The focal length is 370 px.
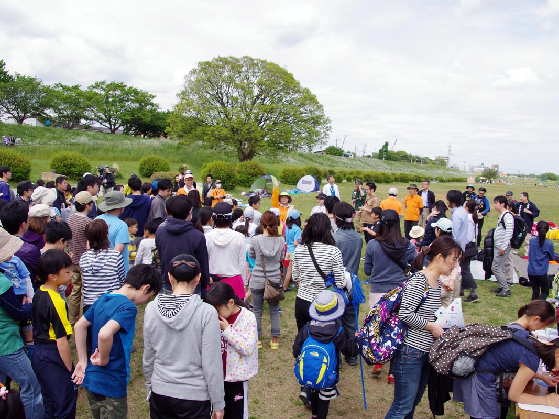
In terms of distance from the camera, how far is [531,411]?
8.48 ft

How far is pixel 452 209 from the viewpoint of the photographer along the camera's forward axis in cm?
636

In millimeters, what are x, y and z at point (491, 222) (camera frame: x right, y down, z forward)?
(9148, 551, 15668)

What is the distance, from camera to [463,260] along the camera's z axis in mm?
6111

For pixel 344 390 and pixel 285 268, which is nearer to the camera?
pixel 344 390

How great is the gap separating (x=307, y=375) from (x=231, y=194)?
63.2 feet

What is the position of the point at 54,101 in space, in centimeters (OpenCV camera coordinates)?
(-2768, -1335, 4625)

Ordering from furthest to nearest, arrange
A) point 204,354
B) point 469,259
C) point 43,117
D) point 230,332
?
1. point 43,117
2. point 469,259
3. point 230,332
4. point 204,354

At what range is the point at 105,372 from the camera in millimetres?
2475

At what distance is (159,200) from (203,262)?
2.46m

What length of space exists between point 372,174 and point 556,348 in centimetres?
3786

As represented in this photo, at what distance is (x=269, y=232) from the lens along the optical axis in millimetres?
4439

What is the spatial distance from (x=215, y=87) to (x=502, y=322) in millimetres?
30110

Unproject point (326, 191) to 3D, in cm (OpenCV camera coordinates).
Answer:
(139, -54, 1094)

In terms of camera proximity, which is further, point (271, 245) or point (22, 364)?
point (271, 245)

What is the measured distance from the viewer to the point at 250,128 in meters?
30.8

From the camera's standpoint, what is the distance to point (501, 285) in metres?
6.68

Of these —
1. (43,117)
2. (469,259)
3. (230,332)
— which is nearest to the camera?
(230,332)

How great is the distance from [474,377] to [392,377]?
165 centimetres

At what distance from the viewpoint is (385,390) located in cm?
390

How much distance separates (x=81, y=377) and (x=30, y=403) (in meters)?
0.50

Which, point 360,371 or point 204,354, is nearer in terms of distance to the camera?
point 204,354

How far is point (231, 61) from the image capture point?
31.1 m
